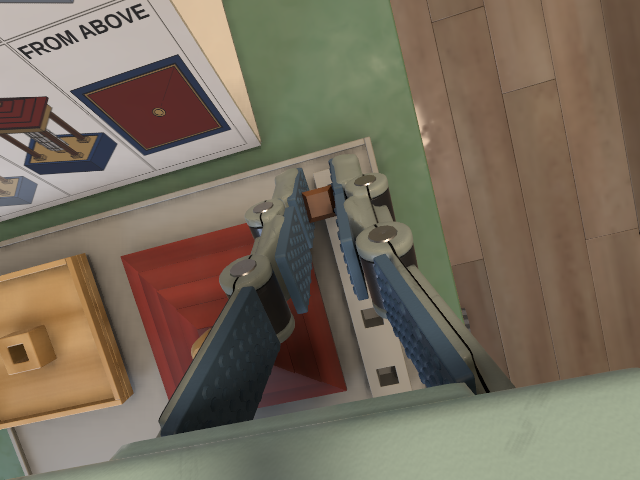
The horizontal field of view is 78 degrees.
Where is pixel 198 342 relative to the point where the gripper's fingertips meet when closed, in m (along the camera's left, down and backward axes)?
(0.084, 0.085, -0.102)

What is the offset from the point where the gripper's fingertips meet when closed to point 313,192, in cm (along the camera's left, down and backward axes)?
(0.4, -0.4, 0.8)

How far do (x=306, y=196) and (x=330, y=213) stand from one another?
1.2 centimetres

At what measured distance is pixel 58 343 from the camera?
13.47 inches

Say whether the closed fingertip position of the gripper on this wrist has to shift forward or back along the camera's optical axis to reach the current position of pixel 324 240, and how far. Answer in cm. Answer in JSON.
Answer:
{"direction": "forward", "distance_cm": 15.3}

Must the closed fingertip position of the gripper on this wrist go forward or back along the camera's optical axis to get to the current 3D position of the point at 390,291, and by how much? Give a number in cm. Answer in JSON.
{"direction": "back", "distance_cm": 7.5}

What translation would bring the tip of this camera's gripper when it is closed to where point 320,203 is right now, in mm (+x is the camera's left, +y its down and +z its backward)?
(1, 0, 9)

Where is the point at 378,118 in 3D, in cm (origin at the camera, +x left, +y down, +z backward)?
(-4.6, -9.5, -31.1)

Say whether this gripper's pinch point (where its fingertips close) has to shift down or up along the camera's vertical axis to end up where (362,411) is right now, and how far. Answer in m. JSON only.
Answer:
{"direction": "down", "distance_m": 0.038}

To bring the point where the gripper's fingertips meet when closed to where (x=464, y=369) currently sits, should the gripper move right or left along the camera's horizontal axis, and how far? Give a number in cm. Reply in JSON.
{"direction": "right", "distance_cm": 2.4}

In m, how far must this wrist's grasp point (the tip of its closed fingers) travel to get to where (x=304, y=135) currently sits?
0.165

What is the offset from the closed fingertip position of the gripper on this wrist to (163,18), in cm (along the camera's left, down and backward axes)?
(8.3, -10.2, -3.9)

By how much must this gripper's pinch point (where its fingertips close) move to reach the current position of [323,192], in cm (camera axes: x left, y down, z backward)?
(0.0, -0.4, 1.0)

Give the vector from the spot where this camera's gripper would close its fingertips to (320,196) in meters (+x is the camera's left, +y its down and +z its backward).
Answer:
(0.001, -0.002, 0.009)

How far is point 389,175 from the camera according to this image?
31.7 cm

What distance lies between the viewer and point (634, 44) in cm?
103.7

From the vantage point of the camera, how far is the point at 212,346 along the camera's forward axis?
0.092 m

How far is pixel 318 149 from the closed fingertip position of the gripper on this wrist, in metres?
0.161
